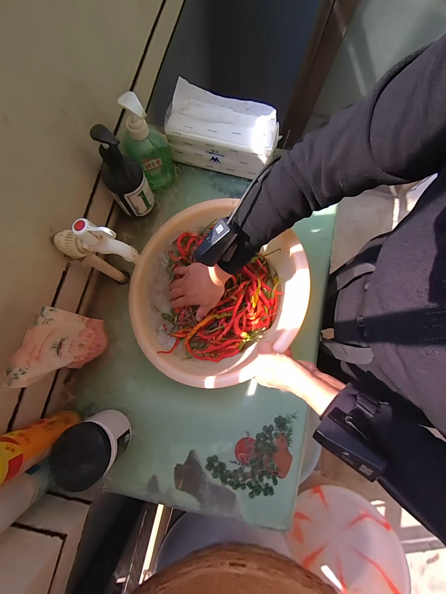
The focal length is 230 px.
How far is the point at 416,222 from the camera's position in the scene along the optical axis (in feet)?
0.719

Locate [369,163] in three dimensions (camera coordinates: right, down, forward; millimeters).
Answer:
(140, -128, 223)

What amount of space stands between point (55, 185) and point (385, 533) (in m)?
1.186

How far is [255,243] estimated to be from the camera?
34.5 cm

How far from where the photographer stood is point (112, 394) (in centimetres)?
46.0

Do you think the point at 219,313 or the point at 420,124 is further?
the point at 219,313

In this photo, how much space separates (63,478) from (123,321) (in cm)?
25.7

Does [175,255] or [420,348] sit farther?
[175,255]

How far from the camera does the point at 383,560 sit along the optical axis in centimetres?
66.8

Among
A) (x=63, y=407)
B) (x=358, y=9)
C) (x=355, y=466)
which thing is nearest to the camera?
(x=355, y=466)

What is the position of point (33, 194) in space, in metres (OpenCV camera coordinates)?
(-0.251, -0.136, 0.309)

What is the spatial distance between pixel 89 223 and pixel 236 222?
193mm

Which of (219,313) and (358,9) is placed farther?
(358,9)

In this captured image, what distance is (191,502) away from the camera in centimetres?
41.1

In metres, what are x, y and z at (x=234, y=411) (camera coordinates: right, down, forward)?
(0.023, 0.221, 0.451)

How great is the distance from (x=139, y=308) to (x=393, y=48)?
103.4 cm

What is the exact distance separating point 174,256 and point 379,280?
378 millimetres

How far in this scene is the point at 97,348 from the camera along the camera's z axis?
0.436m

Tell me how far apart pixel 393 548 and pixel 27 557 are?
36.07 inches

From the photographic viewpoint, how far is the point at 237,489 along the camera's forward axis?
16.25 inches

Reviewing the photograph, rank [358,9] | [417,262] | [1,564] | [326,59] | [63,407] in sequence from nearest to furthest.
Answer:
[417,262]
[1,564]
[63,407]
[358,9]
[326,59]

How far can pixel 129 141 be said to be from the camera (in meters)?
0.416

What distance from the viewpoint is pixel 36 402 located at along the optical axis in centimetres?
38.8
